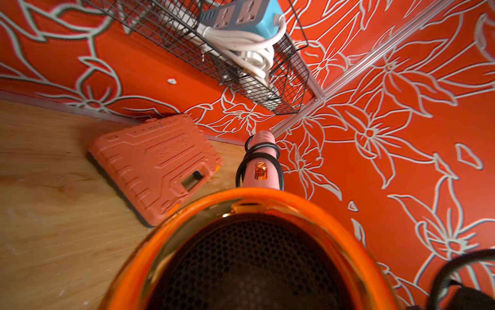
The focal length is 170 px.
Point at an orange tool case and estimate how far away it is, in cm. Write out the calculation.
Pixel: (157, 159)
Opposite edges: (131, 127), (188, 196)
Apparent size = √((188 - 131)² + (196 - 127)²) = 89 px
Real size ≈ 18.1 cm
Distance from the camera = focal length · real size / apparent size = 170 · 18.1 / 89 = 34.6 cm
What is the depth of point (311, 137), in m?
0.82
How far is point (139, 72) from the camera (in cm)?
37.3
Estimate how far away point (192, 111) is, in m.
0.54
